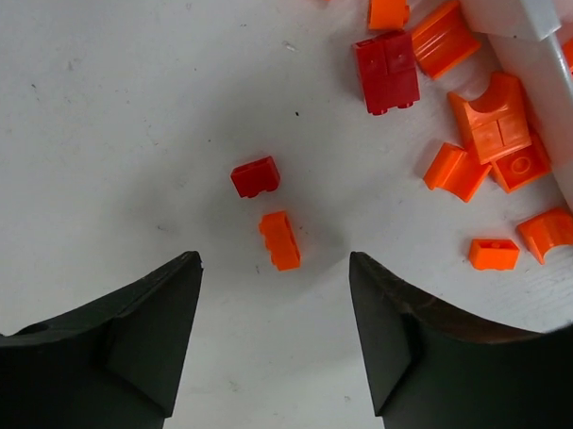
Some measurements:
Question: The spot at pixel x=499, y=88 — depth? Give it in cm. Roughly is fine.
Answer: roughly 11 cm

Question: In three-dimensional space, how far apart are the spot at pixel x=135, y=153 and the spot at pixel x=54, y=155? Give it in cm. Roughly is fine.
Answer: roughly 3 cm

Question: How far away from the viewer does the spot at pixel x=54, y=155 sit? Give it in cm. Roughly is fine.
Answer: roughly 14 cm

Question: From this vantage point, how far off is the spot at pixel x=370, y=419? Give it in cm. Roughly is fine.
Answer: roughly 10 cm

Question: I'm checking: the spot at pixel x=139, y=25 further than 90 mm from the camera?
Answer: yes

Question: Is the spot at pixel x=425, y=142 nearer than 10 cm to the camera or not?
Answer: no

